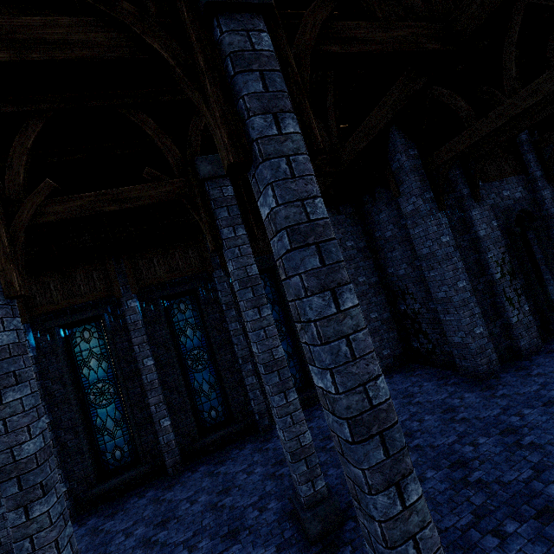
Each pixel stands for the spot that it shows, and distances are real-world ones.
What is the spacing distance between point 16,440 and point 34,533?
128cm

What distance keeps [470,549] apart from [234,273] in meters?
5.49

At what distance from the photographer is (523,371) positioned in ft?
26.7

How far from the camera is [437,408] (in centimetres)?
767

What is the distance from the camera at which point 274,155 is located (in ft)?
7.86

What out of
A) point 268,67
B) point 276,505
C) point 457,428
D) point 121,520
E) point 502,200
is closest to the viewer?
point 268,67

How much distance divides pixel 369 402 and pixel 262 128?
2479mm

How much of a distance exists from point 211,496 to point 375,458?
6.70m

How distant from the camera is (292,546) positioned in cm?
488

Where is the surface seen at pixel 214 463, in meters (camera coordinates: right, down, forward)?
(-1.92, 5.70, 8.47)

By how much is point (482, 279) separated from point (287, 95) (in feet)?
31.8

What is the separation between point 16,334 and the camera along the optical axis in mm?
4336

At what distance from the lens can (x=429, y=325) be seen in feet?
33.0

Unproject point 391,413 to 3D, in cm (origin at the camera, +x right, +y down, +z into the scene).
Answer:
(95, 113, 230)

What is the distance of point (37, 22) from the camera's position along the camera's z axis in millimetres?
2240

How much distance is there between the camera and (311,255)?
92.2 inches

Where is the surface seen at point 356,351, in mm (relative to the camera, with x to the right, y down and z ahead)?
(659, 623, 2305)

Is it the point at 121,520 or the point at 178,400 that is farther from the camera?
the point at 178,400

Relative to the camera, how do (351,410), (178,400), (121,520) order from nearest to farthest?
1. (351,410)
2. (121,520)
3. (178,400)

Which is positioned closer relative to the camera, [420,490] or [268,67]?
[420,490]

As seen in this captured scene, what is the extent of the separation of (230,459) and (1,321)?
703cm

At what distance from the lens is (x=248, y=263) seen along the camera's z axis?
5.33 meters

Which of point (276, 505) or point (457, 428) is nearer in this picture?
point (276, 505)
